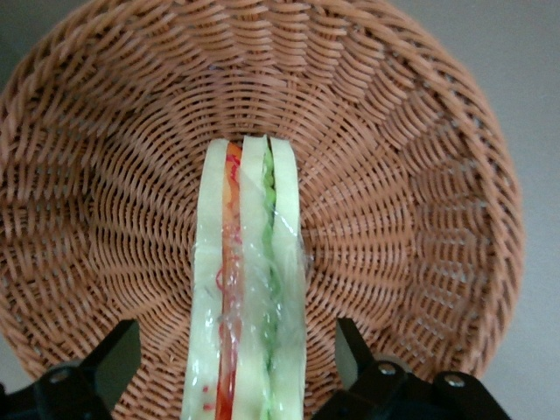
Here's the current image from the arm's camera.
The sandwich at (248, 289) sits 15 cm from the camera.
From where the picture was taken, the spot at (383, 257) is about 21 cm away.
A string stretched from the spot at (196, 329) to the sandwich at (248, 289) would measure 3 cm.
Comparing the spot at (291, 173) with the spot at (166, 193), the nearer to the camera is the spot at (291, 173).
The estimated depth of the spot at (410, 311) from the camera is 21 cm.
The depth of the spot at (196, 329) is 16 cm.
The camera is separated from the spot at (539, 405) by 24 cm.
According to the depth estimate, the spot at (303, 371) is 16 cm from the camera.
